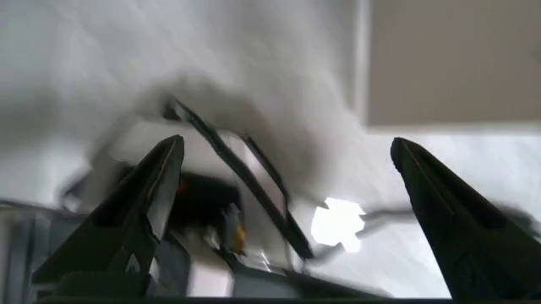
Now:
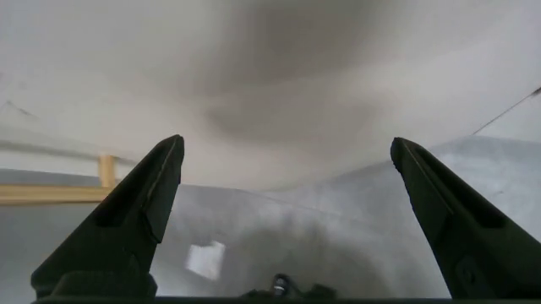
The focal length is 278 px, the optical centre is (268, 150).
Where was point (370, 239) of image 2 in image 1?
[288, 69]
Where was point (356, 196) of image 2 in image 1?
[277, 32]
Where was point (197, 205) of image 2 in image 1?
[119, 56]
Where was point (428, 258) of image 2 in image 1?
[333, 79]
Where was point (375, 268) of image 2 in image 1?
[292, 92]
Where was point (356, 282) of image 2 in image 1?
[276, 106]
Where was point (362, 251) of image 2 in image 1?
[281, 79]
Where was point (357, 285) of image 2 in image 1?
[277, 108]
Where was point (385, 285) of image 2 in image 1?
[299, 105]
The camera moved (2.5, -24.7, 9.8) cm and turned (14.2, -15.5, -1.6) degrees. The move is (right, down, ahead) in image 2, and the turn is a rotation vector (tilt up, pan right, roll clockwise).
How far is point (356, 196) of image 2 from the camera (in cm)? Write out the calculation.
Same point in image 1: (277, 32)
Lens distortion: small
Corrected for the turn = (277, 32) rotated by (-14.2, 15.5, 1.6) degrees = (354, 105)
Parallax in y = 105 - 196 = -91 px
Pixels from centre = 105 - 150 = -45 px
Depth = (focal length · move down - pixels from centre · move ahead) / parallax = (278 · (-24.7) - (-45) · 9.8) / (-91) = (-6866.6 - (-441)) / (-91) = -6425.6 / (-91) = 70.6 cm
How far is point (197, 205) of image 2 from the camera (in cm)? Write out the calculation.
Same point in image 1: (119, 56)
Lens distortion: small
Corrected for the turn = (119, 56) rotated by (-14.2, 15.5, 1.6) degrees = (212, 131)
Parallax in y = 131 - 205 = -74 px
Pixels from centre = 131 - 150 = -19 px
Depth = (focal length · move down - pixels from centre · move ahead) / parallax = (278 · (-24.7) - (-19) · 9.8) / (-74) = (-6866.6 - (-186.2)) / (-74) = -6680.4 / (-74) = 90.3 cm
